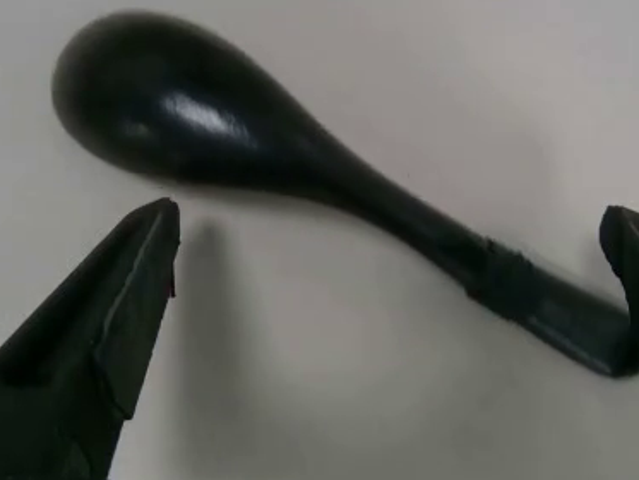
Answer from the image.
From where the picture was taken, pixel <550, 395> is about 14.0 centimeters away.
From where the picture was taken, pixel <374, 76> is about 14.3 centimeters away.
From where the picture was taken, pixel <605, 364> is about 14.0 centimeters away.
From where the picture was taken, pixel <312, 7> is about 14.2 centimeters away.
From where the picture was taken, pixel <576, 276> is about 14.5 centimeters away.
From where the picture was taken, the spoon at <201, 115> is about 11.7 centimeters away.
